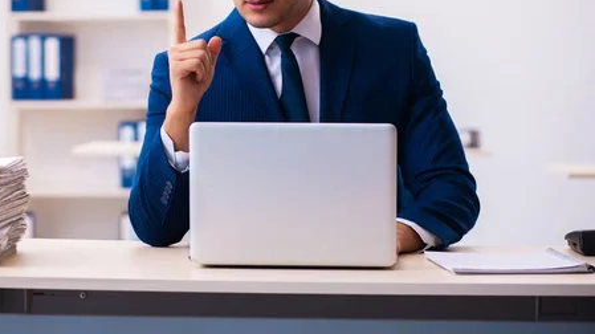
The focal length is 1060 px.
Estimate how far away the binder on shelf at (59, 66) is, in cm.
520.7
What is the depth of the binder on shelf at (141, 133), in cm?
522.7
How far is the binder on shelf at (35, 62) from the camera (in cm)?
520.3
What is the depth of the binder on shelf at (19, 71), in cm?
519.9
